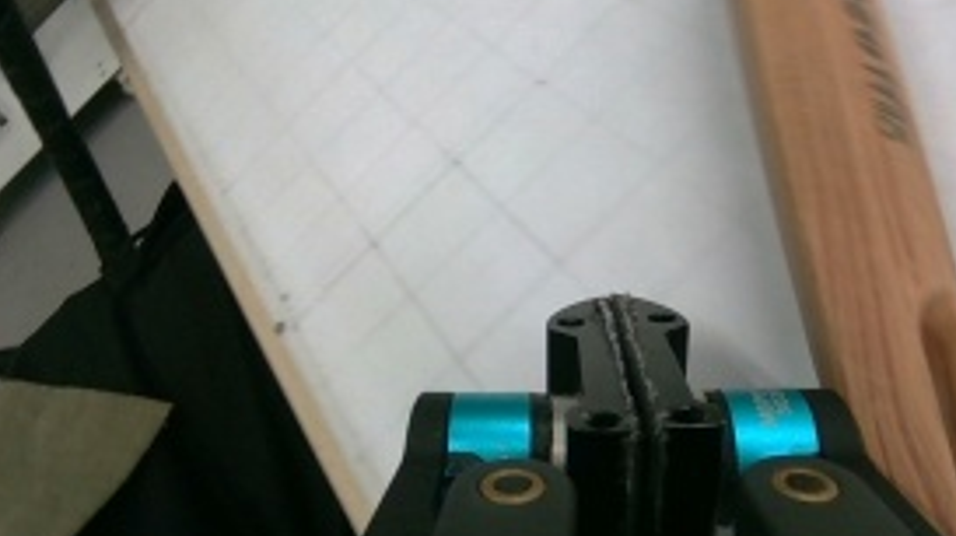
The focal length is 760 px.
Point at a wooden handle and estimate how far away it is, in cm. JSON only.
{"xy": [845, 152], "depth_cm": 10.2}
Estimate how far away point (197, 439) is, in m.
0.279
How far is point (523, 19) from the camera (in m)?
0.166
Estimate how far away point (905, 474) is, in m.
0.087
